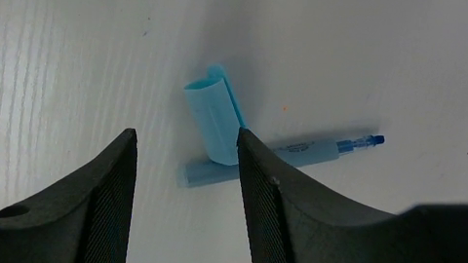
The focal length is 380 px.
The blue cap at (211, 99) — how far ahead of the fingertips along the approach axis? About 3 cm
In the left-right direction, how far is the blue cap at (211, 99) from the fingers? Right: 1 cm
